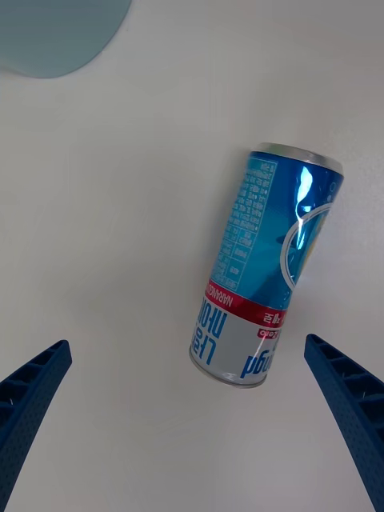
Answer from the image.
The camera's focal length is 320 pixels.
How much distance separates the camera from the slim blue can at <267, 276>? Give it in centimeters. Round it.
roughly 16 cm
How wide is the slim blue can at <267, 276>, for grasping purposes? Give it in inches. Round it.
roughly 2 in
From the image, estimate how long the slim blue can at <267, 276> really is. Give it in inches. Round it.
roughly 5 in
